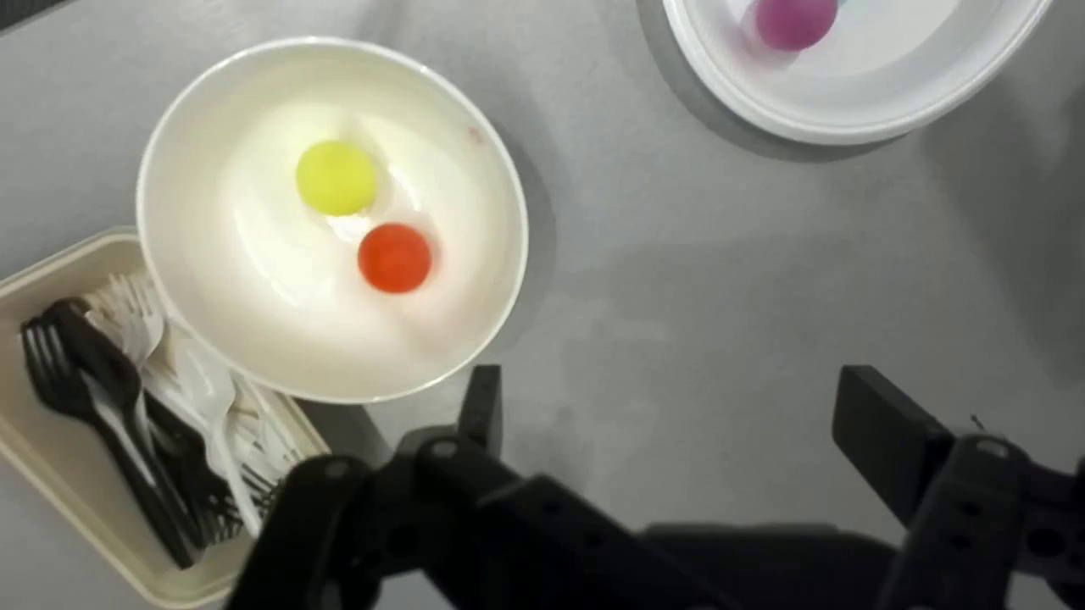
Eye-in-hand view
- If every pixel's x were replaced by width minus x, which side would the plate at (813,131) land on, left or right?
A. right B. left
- B.
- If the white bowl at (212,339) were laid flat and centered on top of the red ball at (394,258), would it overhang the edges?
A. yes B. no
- A.
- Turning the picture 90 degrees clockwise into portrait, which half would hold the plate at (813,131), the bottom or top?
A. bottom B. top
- A.
